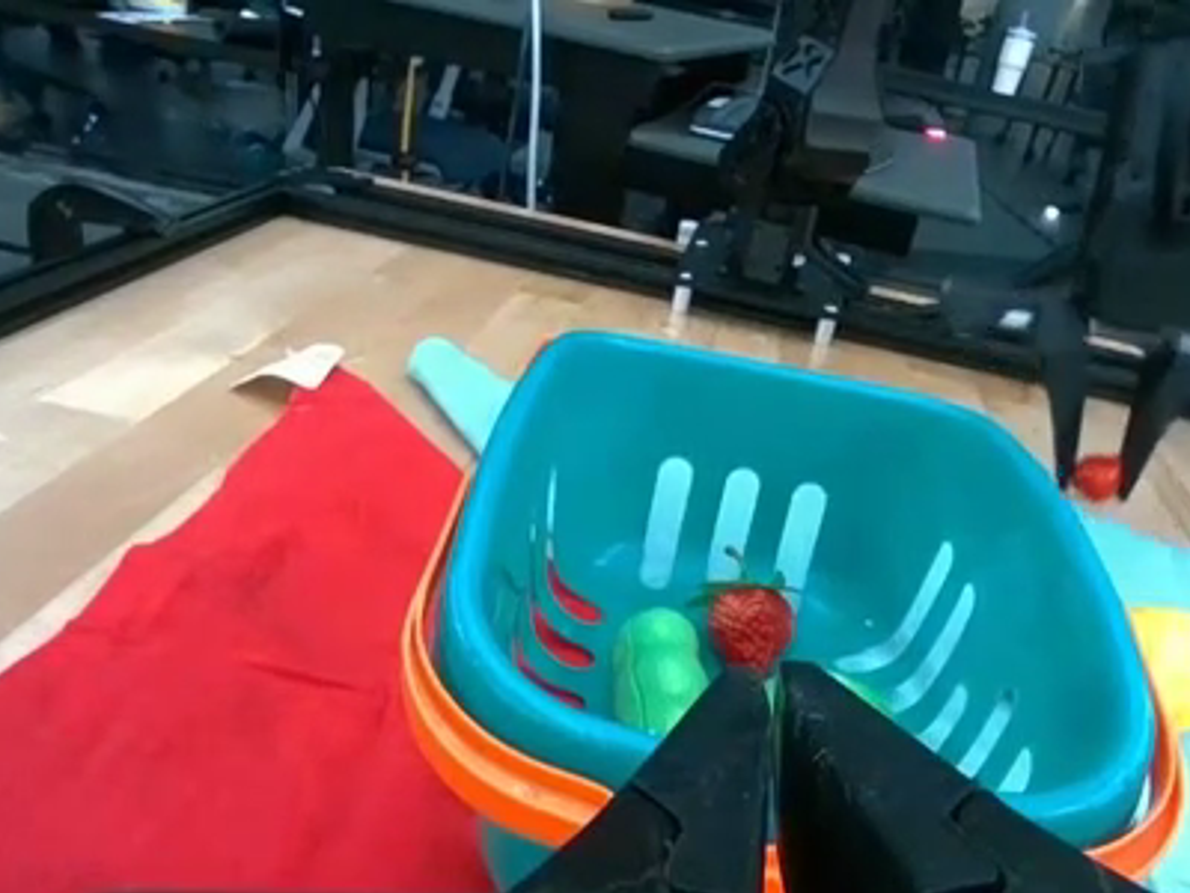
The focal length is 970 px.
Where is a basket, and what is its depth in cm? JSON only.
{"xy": [676, 450], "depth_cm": 36.9}
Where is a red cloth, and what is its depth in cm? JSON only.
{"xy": [182, 757], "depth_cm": 25.9}
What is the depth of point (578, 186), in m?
1.00
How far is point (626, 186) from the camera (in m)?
0.99
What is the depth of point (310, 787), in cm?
26.1
